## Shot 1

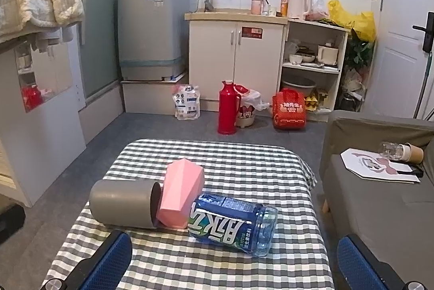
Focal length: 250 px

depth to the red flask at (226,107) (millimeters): 1588
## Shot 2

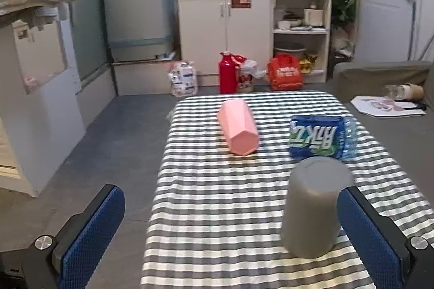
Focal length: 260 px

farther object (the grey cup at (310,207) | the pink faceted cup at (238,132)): pink faceted cup
